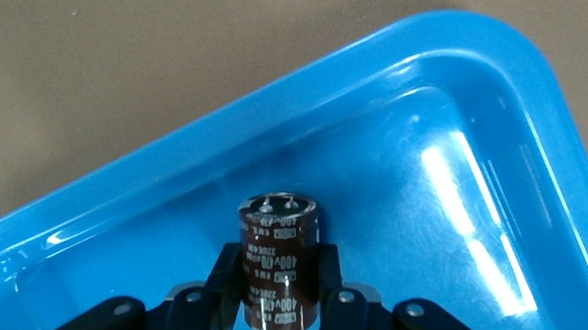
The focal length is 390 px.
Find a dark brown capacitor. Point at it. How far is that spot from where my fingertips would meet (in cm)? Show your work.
Where the fingertips would meet: at (279, 280), depth ≈ 16.4 cm
Dark brown capacitor: at (278, 262), depth ≈ 13.8 cm
Forward = object depth - fingertip depth = 13.8 - 16.4 = -2.6 cm
Right of the fingertips ≈ 0.1 cm
Down from the fingertips ≈ -1.6 cm
Straight-line distance = √(forward² + right² + down²) = √((-2.6)² + 0.1² + (-1.6)²) = 3.1 cm
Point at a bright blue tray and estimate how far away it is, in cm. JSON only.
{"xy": [454, 47], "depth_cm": 11.6}
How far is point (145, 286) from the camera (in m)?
0.175
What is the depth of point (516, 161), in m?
0.134
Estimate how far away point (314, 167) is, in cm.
15.6
